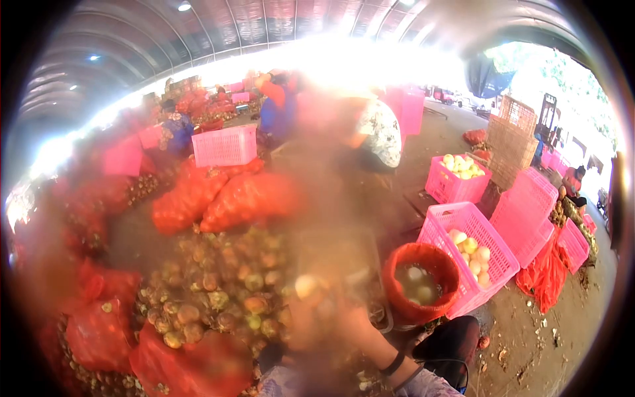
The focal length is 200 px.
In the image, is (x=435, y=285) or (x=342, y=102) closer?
(x=435, y=285)

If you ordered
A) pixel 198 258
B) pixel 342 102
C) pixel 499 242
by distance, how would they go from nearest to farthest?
pixel 499 242
pixel 198 258
pixel 342 102

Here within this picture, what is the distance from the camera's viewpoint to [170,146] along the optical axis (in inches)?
73.59

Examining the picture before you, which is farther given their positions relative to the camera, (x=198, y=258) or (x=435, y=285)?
(x=198, y=258)

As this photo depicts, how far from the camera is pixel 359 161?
55.66 inches

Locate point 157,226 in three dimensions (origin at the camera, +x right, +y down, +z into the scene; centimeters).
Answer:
(-124.7, 18.6, 126.0)

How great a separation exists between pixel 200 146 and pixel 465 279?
198.4 cm

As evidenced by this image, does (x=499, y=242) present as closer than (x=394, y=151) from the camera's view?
Yes

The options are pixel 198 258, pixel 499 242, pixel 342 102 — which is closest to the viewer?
pixel 499 242

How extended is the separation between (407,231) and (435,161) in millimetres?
551

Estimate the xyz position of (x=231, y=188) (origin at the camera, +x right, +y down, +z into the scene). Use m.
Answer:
(-0.544, -0.094, 1.262)

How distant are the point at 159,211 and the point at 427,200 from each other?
2.204 meters

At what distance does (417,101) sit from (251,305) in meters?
2.266

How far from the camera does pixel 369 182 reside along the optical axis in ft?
5.006

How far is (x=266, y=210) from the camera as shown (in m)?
1.323

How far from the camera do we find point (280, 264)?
95.1 centimetres

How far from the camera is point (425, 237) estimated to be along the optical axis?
91.0cm

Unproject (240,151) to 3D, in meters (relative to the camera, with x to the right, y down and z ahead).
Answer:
(-0.581, -0.402, 1.500)

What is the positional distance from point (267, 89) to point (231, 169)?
2.437ft

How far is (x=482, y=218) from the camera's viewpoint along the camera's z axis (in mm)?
804

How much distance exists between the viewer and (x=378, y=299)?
0.682 meters

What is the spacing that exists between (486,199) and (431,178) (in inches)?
26.56

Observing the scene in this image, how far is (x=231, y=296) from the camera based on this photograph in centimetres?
78.2
